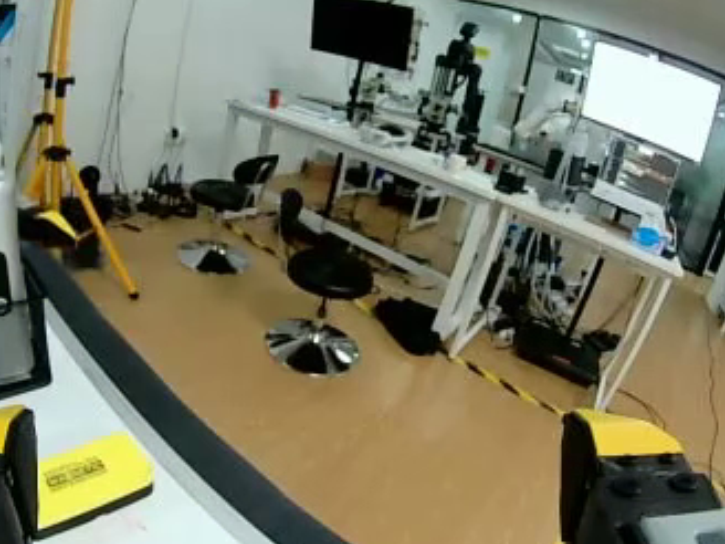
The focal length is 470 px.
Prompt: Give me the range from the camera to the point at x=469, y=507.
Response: 128 centimetres.

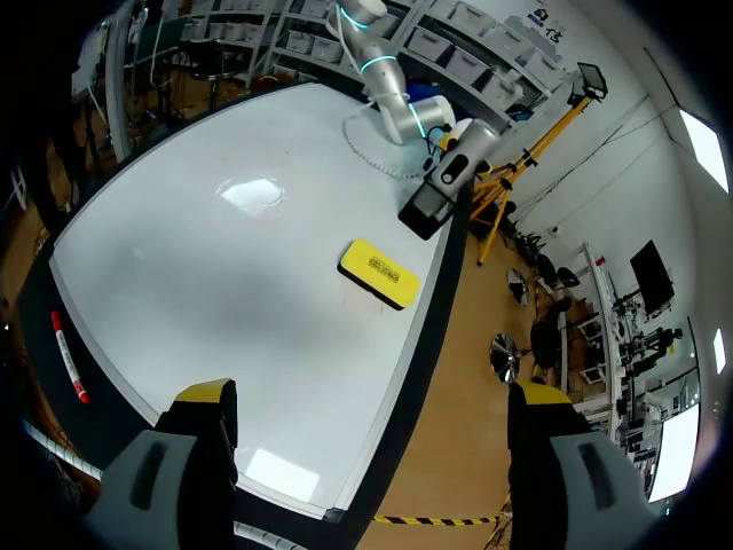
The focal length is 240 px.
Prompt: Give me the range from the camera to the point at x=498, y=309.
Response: 169 centimetres.

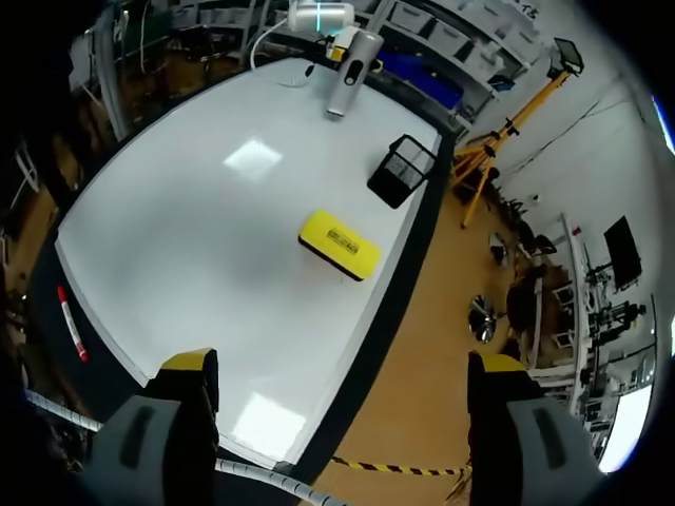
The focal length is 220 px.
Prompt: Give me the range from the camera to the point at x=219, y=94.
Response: 36 centimetres.

